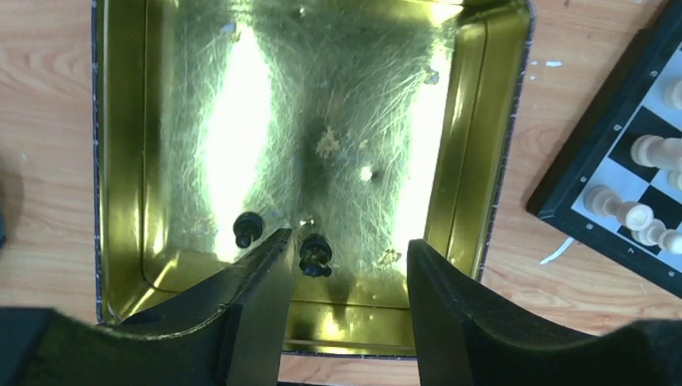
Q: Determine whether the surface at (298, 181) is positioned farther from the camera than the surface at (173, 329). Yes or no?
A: Yes.
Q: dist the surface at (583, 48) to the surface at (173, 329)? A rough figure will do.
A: Roughly 24 cm.
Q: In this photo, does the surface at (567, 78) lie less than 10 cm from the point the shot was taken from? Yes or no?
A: No.
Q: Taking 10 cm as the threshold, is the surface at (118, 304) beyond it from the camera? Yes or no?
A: Yes.
